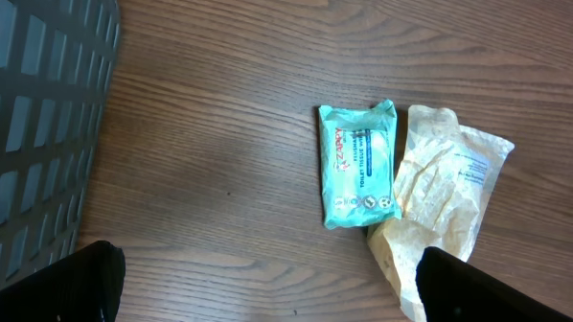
**Question:** How distant is the teal packet seen at (356, 130) from the gripper fingertips? Reply in plain English.
**Answer:** Distance from the claw tips to the teal packet seen at (356, 130) is estimated at 0.234 m.

